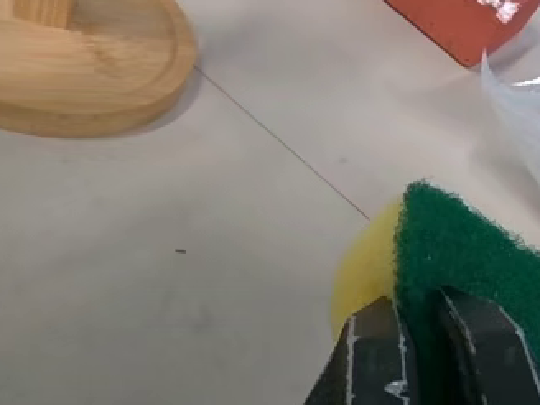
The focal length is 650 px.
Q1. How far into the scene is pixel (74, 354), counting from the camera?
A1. About 19.4 centimetres

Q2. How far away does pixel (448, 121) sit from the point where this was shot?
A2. About 36.9 centimetres

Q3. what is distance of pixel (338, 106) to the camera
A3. About 33.3 centimetres

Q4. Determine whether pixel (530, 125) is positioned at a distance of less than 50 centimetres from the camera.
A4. Yes

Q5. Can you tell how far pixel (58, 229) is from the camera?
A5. About 22.2 centimetres

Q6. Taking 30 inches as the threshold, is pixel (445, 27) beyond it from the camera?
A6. No

